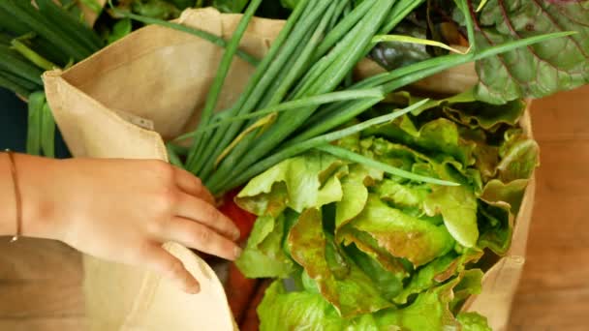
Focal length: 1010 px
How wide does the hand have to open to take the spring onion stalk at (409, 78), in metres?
around 0.012m
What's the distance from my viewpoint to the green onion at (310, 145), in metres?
around 0.771m
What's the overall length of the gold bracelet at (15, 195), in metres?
around 0.061m
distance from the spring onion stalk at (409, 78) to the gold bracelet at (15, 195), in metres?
around 0.298m
